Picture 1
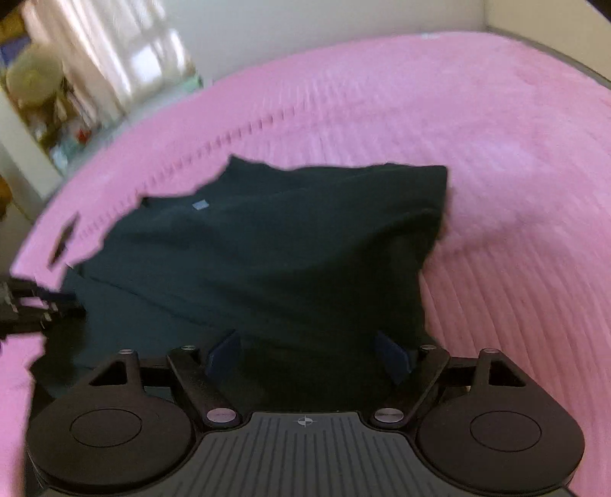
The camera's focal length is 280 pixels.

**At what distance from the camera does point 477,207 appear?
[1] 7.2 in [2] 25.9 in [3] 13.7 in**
[1]

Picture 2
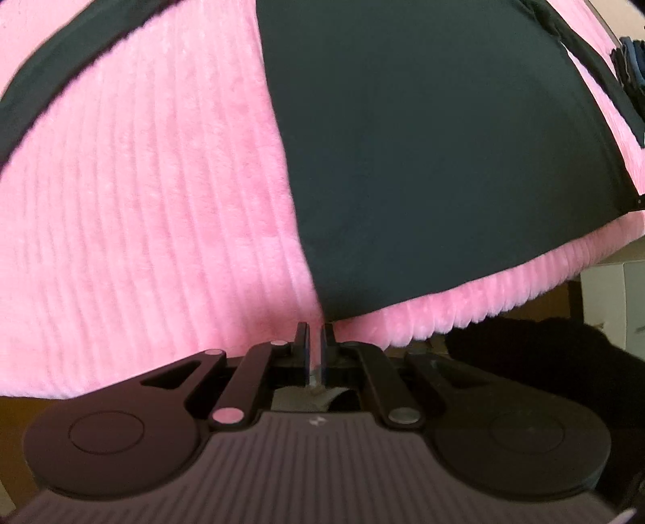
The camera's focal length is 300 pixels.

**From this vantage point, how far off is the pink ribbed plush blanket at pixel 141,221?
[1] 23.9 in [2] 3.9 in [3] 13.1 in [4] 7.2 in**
[4]

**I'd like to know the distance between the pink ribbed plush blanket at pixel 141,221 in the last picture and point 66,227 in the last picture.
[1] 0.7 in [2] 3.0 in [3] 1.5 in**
[2]

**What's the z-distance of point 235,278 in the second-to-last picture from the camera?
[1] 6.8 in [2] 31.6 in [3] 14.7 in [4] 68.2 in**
[1]

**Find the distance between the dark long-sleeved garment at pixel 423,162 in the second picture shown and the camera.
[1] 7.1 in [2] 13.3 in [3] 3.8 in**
[1]

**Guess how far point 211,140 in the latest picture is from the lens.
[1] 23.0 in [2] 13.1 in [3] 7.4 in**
[3]

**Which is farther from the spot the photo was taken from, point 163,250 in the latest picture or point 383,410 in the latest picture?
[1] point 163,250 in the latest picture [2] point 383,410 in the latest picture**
[1]

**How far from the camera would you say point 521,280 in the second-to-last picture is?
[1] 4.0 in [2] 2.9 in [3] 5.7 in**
[3]

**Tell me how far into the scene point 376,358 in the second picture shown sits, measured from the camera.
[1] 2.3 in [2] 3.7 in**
[2]

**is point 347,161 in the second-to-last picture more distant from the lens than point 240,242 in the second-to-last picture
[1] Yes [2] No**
[1]

